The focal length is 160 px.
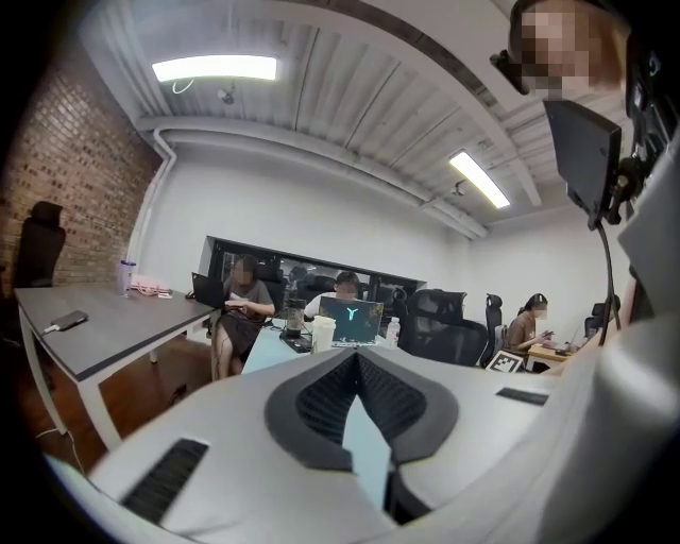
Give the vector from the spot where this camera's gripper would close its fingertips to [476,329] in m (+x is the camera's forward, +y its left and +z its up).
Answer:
(0.427, -0.541, -0.195)

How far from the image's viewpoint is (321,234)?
2.060m

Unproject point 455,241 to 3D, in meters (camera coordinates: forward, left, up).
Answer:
(2.869, -2.244, 0.590)

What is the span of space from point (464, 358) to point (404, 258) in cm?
210.4

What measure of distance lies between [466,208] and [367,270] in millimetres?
2328

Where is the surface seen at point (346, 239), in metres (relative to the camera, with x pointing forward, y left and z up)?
(2.179, -0.027, 0.428)

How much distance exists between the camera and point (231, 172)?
5.360 feet

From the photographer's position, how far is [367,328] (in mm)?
849

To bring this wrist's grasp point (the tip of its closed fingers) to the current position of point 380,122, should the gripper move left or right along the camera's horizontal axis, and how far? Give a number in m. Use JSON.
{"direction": "right", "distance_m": 0.389}

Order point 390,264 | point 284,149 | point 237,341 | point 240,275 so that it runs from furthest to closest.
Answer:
point 390,264 → point 284,149 → point 240,275 → point 237,341

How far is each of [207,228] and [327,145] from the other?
5.536ft

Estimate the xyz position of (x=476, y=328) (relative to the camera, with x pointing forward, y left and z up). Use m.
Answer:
(0.539, -0.550, -0.245)

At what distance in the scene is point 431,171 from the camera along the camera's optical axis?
6.337 feet

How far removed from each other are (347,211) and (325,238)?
51.2cm

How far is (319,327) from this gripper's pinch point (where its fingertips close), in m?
0.496

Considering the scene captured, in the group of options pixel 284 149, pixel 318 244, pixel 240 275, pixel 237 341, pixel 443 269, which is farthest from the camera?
pixel 443 269

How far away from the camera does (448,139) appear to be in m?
1.347

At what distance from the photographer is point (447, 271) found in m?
2.884

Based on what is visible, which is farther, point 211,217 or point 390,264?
point 390,264

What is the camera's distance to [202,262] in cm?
156.9

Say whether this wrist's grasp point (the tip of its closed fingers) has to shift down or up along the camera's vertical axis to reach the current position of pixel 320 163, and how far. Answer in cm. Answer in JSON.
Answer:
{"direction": "up", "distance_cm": 126.2}

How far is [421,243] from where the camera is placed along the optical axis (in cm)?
263.9

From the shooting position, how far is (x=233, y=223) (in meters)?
1.679

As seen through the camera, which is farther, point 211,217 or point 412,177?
point 412,177

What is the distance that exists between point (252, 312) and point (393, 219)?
90.76 inches

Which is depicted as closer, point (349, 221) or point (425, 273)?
point (349, 221)

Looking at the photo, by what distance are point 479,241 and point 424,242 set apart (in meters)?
1.129
